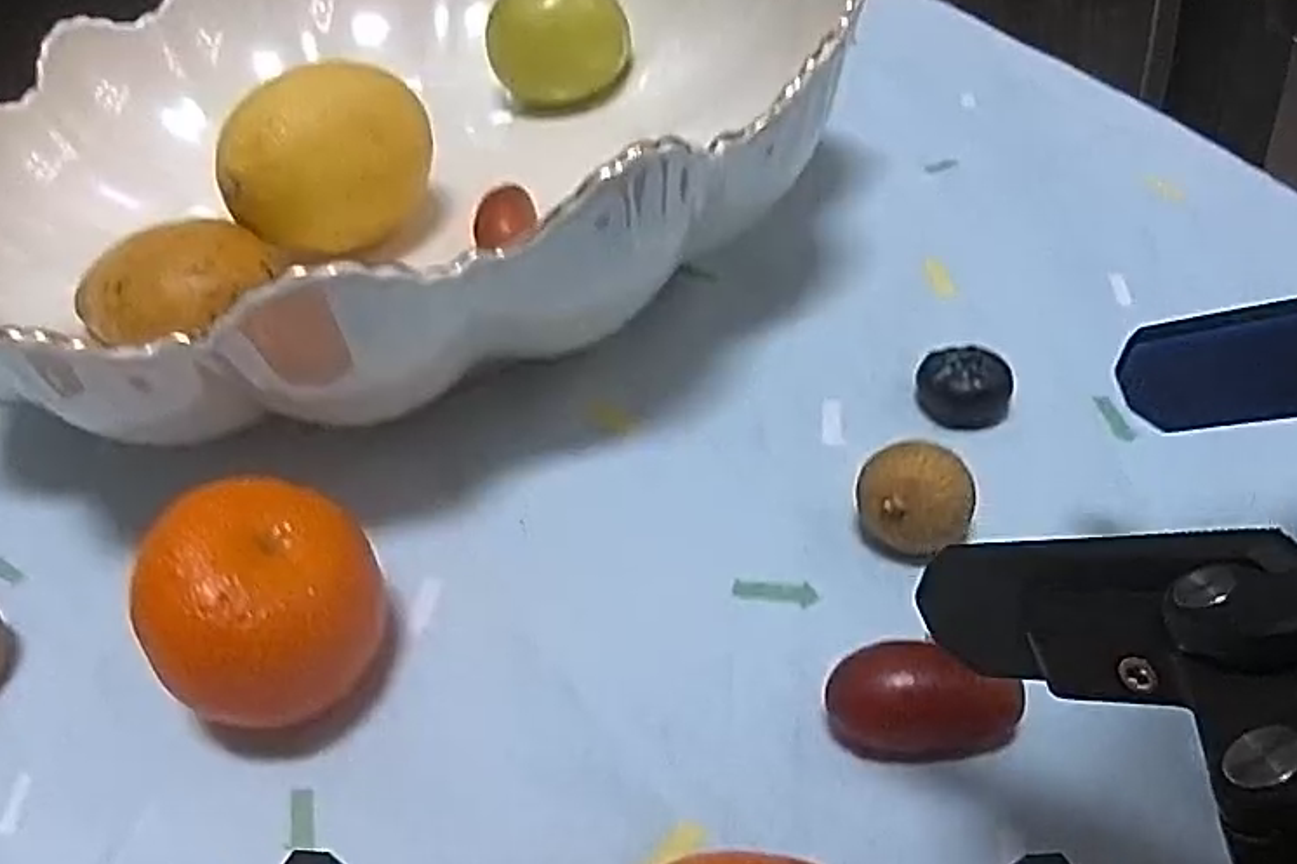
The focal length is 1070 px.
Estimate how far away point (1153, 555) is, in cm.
10.7
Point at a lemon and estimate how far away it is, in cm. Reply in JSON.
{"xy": [325, 160], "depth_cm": 24.6}
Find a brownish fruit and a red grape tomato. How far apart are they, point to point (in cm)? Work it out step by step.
Brownish fruit: at (174, 282), depth: about 22.3 cm
Red grape tomato: at (922, 699), depth: about 17.0 cm
Offset in the image plane: about 18.0 cm
Depth offset = 22.3 - 17.0 = 5.3 cm
Total distance = sqrt(offset in the image plane^2 + depth offset^2) = sqrt(18.0^2 + 5.3^2) = 18.8 cm
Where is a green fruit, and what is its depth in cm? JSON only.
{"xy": [560, 39], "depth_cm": 30.7}
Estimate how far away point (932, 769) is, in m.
0.176
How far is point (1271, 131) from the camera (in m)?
0.537
